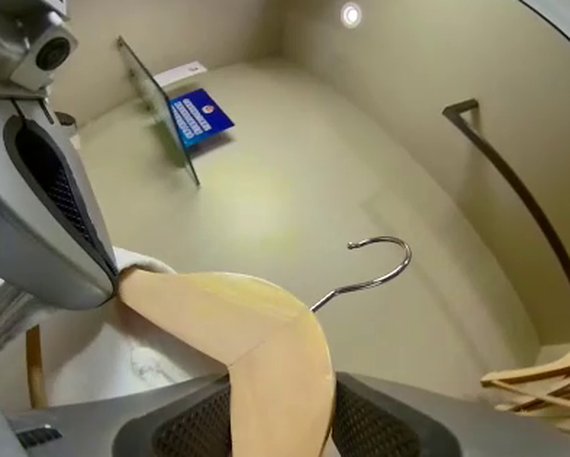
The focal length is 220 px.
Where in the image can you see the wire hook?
(408,256)

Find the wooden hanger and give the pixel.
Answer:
(254, 361)

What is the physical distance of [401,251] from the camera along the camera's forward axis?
0.525m

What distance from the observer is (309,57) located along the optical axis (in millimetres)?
827

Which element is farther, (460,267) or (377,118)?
(377,118)

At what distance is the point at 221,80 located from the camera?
0.791m

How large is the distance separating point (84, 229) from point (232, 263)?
0.390 m

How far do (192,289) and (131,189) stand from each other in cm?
58.5

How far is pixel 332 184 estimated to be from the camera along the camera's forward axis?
595 millimetres

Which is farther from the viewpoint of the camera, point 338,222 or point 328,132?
point 328,132

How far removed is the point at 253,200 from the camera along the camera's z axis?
54.4 centimetres

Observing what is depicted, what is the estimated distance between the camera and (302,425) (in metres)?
0.059

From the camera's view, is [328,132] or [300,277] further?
[328,132]

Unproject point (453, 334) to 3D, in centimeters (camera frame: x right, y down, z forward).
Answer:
(42.9, 25.5, 43.3)

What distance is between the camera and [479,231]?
0.585 metres

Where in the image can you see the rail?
(531, 209)

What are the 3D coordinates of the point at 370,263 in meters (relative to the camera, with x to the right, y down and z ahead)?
(0.205, 0.081, 0.500)

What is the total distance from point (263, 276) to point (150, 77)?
46.6 cm

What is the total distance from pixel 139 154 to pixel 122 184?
114 mm

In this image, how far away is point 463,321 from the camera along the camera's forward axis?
451mm
